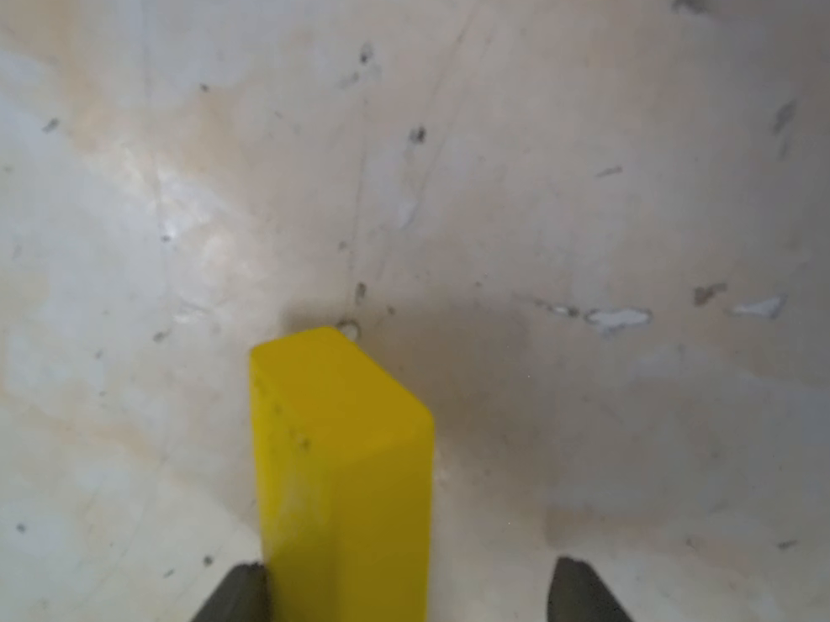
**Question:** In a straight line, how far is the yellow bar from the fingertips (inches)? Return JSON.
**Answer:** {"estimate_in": 1.5}

